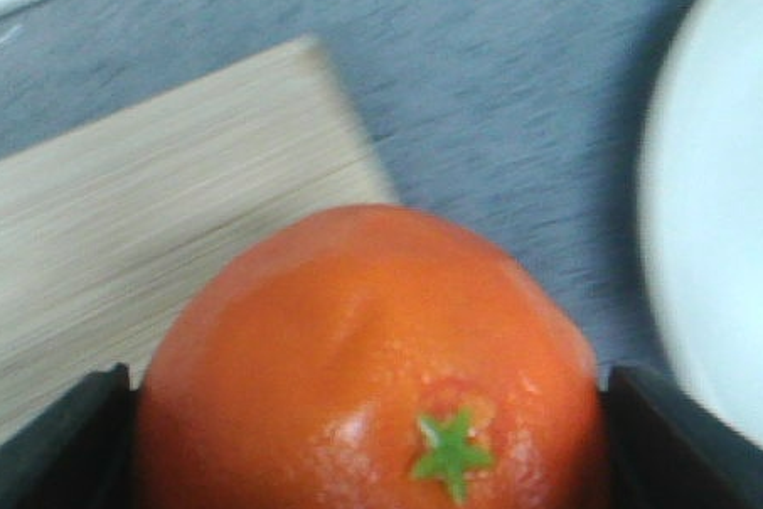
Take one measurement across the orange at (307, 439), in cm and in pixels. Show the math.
Actual span ≈ 5.8 cm
Edges: (137, 439), (603, 439)
Span in pixels = 603 − 137 = 466 px
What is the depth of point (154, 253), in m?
0.187
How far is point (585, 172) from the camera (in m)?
0.232
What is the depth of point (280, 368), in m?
0.093
